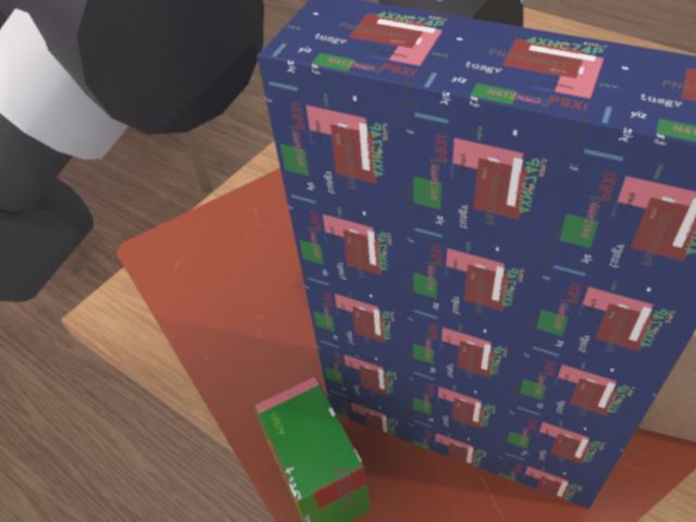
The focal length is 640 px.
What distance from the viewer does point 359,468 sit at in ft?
1.23

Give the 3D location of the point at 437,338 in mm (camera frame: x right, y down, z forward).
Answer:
(49, 42, 347)

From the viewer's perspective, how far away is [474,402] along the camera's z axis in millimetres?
381

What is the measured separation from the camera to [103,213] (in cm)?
169.4

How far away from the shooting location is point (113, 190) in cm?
175.0

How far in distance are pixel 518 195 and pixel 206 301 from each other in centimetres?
37.2

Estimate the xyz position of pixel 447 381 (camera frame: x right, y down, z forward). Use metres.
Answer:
(0.059, 0.071, 0.376)

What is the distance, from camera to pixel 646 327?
0.893 ft

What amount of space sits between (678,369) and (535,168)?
231mm

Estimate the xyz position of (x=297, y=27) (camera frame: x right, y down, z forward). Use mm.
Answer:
(-21, -96, 264)

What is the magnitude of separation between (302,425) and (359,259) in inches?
5.12

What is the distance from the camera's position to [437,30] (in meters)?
0.26

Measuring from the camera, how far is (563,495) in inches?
16.59

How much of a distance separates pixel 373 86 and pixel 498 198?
66 millimetres

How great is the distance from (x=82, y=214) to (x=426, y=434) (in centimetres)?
26.4

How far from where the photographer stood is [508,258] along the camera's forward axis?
0.909 feet

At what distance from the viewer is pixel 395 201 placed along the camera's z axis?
0.28 m
